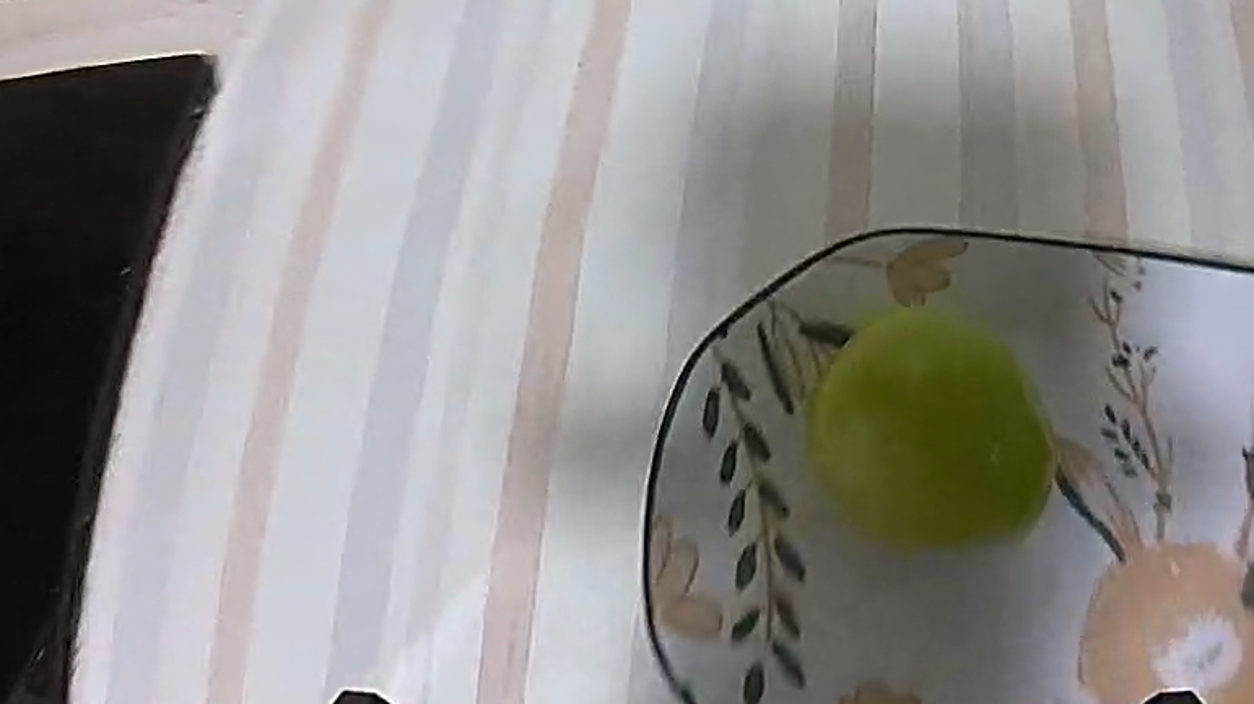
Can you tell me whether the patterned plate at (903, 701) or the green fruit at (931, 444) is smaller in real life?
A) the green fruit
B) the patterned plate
A) the green fruit
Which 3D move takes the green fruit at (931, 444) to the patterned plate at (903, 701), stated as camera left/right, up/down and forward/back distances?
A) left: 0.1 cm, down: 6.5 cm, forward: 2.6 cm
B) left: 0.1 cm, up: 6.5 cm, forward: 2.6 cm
A) left: 0.1 cm, down: 6.5 cm, forward: 2.6 cm
